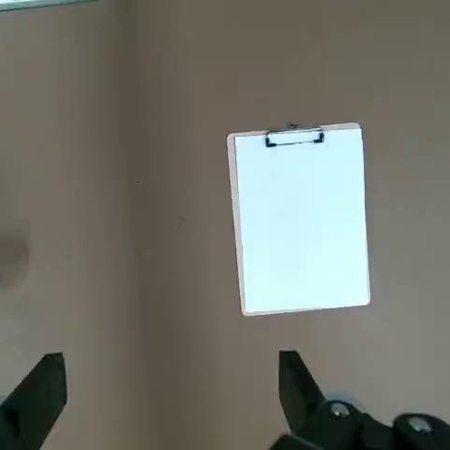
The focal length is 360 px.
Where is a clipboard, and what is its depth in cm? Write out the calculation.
Pixel: (297, 177)
Edge pixels: (293, 125), (308, 310)
Apparent size = sqrt((308 - 293)**2 + (310 - 125)**2) = 186 px
True size ~ 31.6 cm
Distance from the camera = focal length * true size / apparent size = 360 * 31.6 / 186 = 61.2 cm
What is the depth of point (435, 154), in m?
0.61
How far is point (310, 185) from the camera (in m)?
0.61
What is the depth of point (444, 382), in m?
0.63
